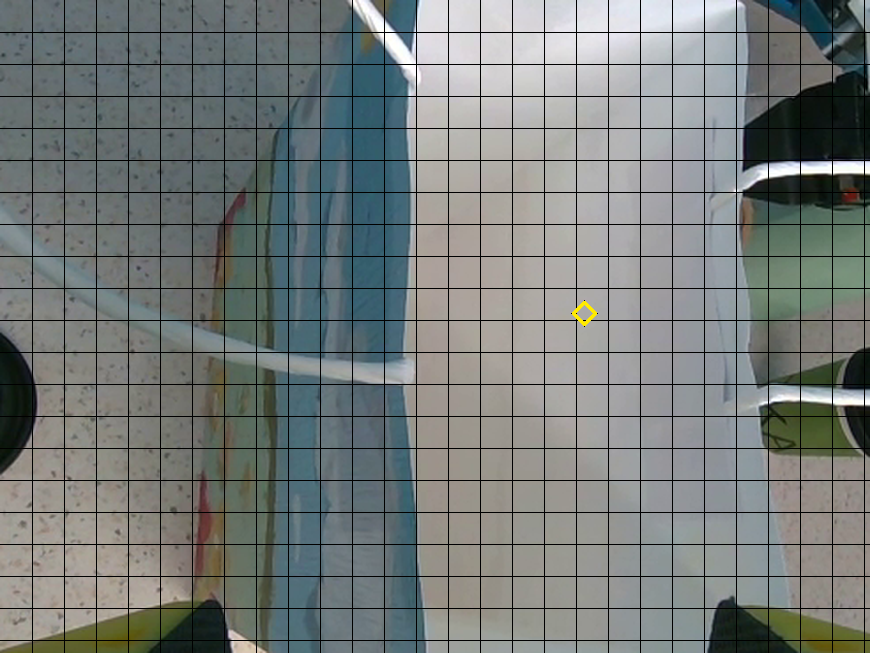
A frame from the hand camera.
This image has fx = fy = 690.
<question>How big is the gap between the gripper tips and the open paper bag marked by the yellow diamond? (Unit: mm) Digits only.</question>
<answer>192</answer>
